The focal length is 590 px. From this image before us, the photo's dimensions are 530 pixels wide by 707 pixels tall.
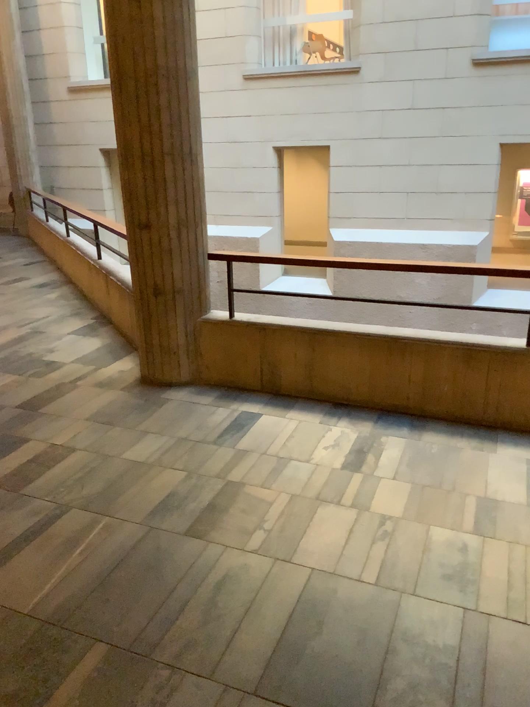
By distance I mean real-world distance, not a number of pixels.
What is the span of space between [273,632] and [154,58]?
3099 mm

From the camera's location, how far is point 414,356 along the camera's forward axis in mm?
3539

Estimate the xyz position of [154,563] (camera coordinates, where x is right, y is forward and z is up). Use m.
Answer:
(-0.44, 2.36, -0.88)

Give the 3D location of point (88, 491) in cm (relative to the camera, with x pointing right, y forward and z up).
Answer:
(-86, 286, -71)

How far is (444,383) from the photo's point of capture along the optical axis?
3496mm

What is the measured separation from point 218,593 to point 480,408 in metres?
1.99

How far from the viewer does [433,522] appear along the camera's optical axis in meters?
2.58

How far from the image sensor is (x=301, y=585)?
223 centimetres

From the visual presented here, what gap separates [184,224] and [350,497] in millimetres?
2033

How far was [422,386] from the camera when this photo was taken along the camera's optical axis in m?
3.55

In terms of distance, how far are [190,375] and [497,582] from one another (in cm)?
246

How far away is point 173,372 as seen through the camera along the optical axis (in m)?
4.09

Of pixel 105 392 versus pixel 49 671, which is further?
pixel 105 392

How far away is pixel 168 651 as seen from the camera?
6.37ft

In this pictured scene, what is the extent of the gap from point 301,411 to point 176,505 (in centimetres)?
119

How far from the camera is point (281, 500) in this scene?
2775mm

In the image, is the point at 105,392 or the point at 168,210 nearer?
the point at 168,210

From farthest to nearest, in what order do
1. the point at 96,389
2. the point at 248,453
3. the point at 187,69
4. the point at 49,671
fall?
the point at 96,389
the point at 187,69
the point at 248,453
the point at 49,671

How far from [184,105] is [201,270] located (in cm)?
103

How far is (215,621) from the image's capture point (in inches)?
81.3

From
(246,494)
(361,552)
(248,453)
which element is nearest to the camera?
(361,552)

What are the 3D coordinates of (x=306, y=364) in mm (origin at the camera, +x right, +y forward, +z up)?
(277, 3809, -122)
